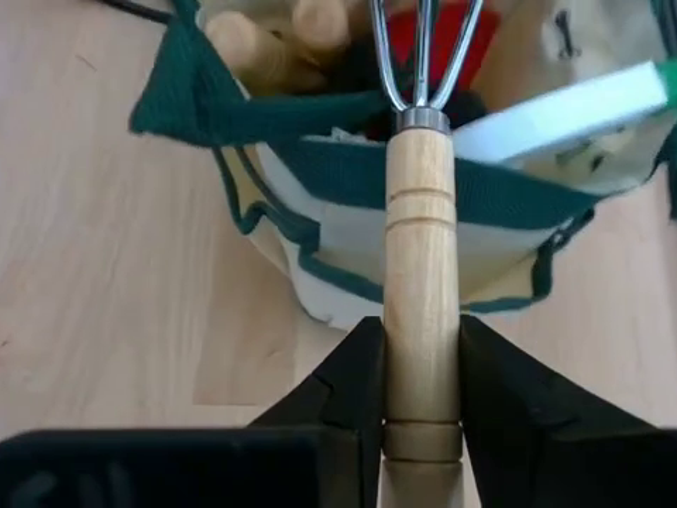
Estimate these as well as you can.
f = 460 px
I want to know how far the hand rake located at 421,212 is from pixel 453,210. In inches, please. 0.4 in
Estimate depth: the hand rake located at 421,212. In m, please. 0.101 m.
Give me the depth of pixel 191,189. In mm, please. Approximately 259 mm.
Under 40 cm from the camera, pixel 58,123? Yes.
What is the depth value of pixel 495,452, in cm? Roughly 7.2 cm from the viewpoint.
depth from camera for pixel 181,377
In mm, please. Roughly 229 mm.
